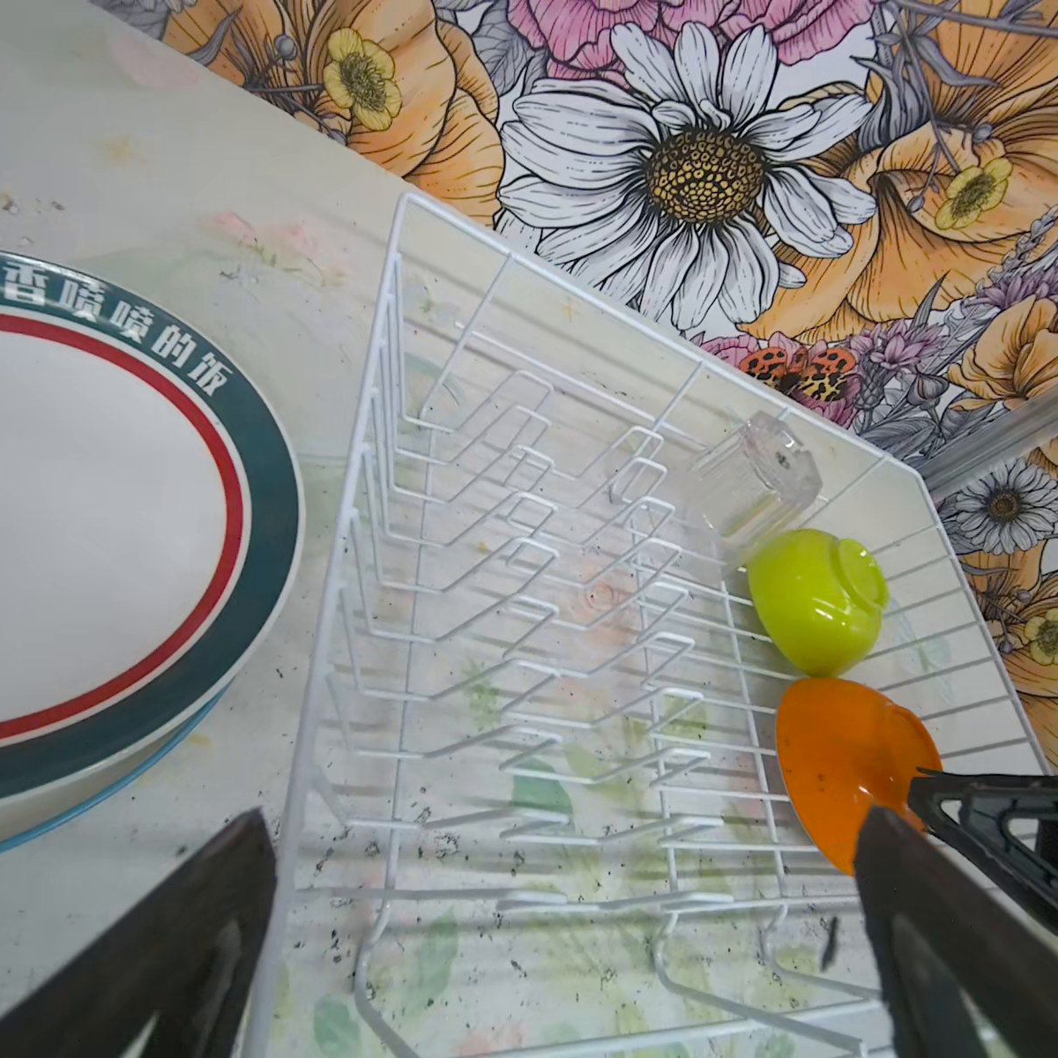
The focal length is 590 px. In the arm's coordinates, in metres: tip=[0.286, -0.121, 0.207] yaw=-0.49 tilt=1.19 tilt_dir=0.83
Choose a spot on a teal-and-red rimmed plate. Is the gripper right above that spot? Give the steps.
Teal-and-red rimmed plate: at (22, 494)
Spot straight below the gripper: (285, 940)
Gap right in the picture: about -0.135 m
Gap up in the picture: about 0.128 m
Picture right, in the arm's axes = (cos(yaw), sin(yaw)) = (cos(-0.49), sin(-0.49)) = (0.882, -0.471)
Picture up, in the arm's axes = (-sin(yaw), cos(yaw)) = (0.471, 0.882)
Move = gap right * picture right + gap up * picture up = -0.135 * (0.882, -0.471) + 0.128 * (0.471, 0.882) = (-0.059, 0.176) m
Target = tip + move = (0.286, -0.121) + (-0.059, 0.176) = (0.227, 0.055) m
Distance to move = sqrt((-0.059)^2 + 0.176^2) = 0.186 m
Lined up (within 0.02 m)? 0.186 >= 0.02, so no
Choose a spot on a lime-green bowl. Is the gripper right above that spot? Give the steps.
Lime-green bowl: at (815, 578)
Spot straight below the gripper: (285, 940)
Gap right in the picture: about 0.286 m
Gap up in the picture: about 0.199 m
Picture right, in the arm's axes = (cos(yaw), sin(yaw)) = (cos(-0.49), sin(-0.49)) = (0.882, -0.471)
Picture up, in the arm's axes = (-sin(yaw), cos(yaw)) = (0.471, 0.882)
Move = gap right * picture right + gap up * picture up = 0.286 * (0.882, -0.471) + 0.199 * (0.471, 0.882) = (0.346, 0.041) m
Target = tip + move = (0.286, -0.121) + (0.346, 0.041) = (0.632, -0.080) m
Distance to move = sqrt(0.346^2 + 0.041^2) = 0.348 m
Lined up (within 0.02 m)? 0.348 >= 0.02, so no
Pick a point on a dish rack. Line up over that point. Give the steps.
Dish rack: at (540, 784)
Spot straight below the gripper: (285, 940)
Gap right in the picture: about 0.108 m
Gap up in the picture: about 0.065 m
Picture right, in the arm's axes = (cos(yaw), sin(yaw)) = (cos(-0.49), sin(-0.49)) = (0.882, -0.471)
Picture up, in the arm's axes = (-sin(yaw), cos(yaw)) = (0.471, 0.882)
Move = gap right * picture right + gap up * picture up = 0.108 * (0.882, -0.471) + 0.065 * (0.471, 0.882) = (0.126, 0.006) m
Target = tip + move = (0.286, -0.121) + (0.126, 0.006) = (0.412, -0.115) m
Distance to move = sqrt(0.126^2 + 0.006^2) = 0.126 m
Lined up already (within 0.02 m)? 0.126 >= 0.02, so no
